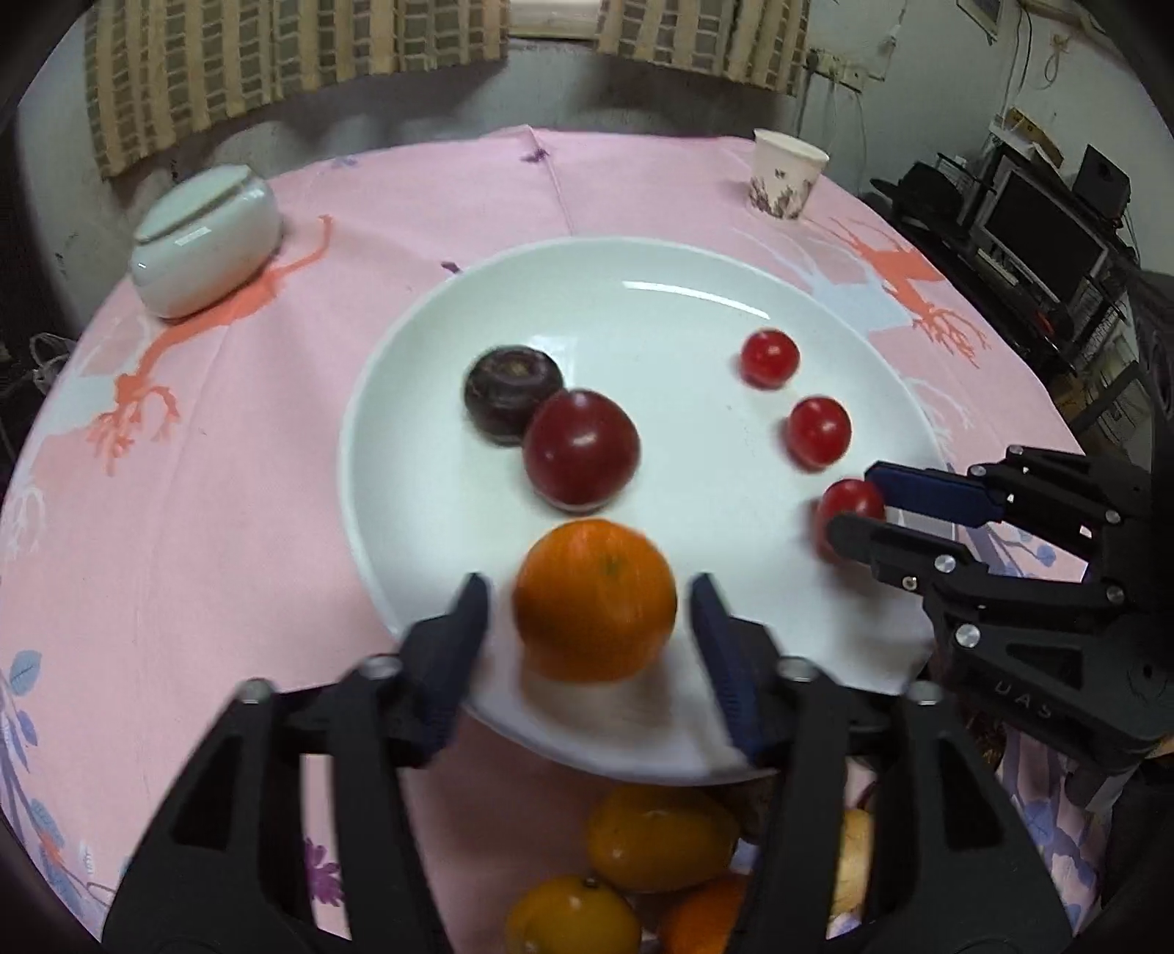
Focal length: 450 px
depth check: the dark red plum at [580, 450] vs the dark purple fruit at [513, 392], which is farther The dark purple fruit, it's more distant.
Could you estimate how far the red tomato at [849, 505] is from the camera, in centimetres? Estimated at 14.4 centimetres.
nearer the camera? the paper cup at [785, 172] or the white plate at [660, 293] Should be the white plate.
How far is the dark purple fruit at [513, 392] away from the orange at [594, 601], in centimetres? Approximately 9.2 centimetres.
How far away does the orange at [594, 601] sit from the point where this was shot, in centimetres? Close to 10.4 centimetres.
